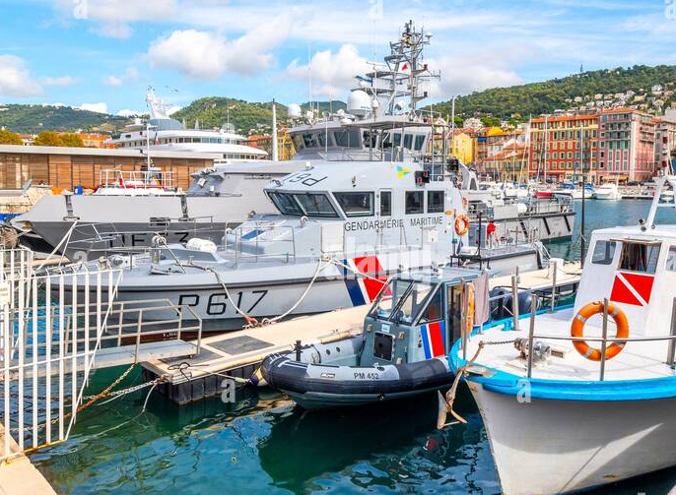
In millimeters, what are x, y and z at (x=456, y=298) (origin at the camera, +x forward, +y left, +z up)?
(11733, -2074, -899)

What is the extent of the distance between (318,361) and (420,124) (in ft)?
34.6

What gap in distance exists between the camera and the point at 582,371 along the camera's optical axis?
7.83 meters

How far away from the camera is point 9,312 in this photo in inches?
284

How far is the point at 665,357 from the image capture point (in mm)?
8348

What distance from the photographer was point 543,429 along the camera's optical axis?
25.2 feet

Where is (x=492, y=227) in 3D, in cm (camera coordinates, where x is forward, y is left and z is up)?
(2518, -574, 71)

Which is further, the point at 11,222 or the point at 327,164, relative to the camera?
the point at 11,222

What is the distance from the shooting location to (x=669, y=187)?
10003mm

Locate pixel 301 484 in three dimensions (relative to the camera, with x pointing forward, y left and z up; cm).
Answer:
(897, 49, -320)

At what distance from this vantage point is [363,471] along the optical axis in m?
9.37

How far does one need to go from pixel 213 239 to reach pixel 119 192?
13.4 feet

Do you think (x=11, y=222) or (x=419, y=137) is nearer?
(x=419, y=137)

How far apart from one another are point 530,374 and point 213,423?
5922mm

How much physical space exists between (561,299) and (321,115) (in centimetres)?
1363

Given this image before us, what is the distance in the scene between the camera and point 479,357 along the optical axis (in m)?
8.57

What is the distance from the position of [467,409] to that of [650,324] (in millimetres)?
4155

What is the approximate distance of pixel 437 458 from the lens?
980 centimetres

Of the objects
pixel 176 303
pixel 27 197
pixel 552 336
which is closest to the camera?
pixel 552 336

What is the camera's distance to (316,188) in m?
17.9

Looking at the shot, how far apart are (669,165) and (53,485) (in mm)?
9578

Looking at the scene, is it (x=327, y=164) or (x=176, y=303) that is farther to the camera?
(x=327, y=164)

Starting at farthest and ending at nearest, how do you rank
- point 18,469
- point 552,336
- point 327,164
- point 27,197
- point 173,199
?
point 27,197
point 173,199
point 327,164
point 552,336
point 18,469
